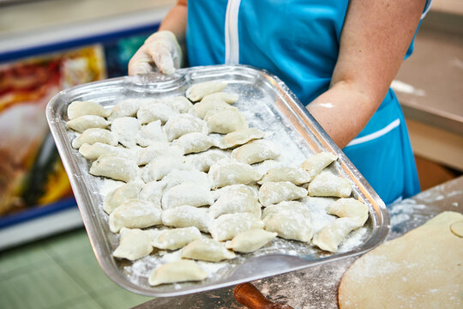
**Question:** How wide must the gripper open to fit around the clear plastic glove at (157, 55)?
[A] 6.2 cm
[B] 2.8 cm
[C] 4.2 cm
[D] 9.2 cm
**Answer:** D

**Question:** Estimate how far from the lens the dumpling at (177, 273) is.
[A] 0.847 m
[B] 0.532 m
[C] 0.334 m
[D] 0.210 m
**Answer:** A

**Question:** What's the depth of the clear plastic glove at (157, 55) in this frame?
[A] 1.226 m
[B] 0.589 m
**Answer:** A

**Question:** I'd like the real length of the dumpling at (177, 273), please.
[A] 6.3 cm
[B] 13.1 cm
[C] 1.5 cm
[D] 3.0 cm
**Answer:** A

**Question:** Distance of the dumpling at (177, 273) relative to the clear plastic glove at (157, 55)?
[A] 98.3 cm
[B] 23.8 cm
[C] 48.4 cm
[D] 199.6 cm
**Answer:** C

